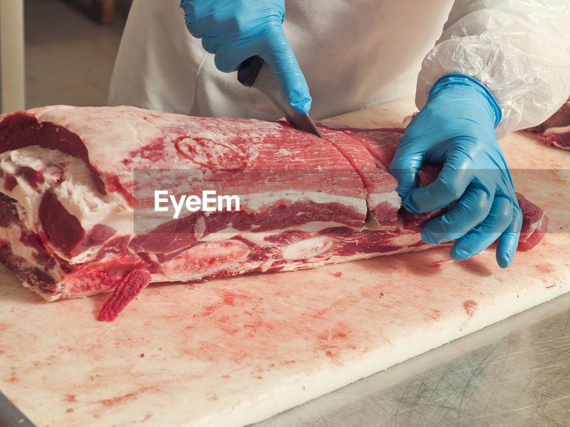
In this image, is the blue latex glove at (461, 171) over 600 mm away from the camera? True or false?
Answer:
True.
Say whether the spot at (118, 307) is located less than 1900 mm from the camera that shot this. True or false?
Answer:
True.
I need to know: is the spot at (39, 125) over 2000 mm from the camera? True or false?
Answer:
False.
